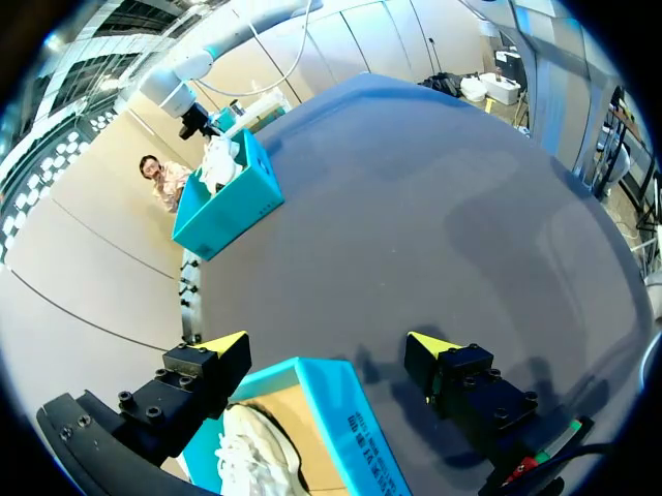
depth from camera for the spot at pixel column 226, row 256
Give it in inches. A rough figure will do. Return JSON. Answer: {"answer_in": 22}
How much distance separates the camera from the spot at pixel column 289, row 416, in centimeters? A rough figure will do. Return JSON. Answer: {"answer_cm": 29}
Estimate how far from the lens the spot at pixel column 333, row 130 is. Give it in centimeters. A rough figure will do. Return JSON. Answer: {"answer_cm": 63}
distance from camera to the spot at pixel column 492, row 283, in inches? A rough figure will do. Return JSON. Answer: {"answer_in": 10}
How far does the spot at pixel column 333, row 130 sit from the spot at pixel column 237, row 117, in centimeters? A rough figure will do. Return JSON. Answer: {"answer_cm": 144}
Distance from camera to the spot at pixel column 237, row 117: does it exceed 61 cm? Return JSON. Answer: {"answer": true}
